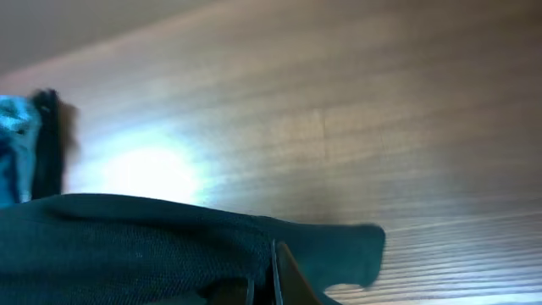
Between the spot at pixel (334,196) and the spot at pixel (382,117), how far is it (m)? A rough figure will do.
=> about 0.16 m
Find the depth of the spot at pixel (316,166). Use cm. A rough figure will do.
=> about 48 cm
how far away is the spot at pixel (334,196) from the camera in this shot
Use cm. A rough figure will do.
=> about 46 cm
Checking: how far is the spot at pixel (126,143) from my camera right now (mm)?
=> about 581 mm
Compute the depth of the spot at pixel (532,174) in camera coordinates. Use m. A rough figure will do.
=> about 0.40 m
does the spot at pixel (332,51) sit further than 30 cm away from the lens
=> yes
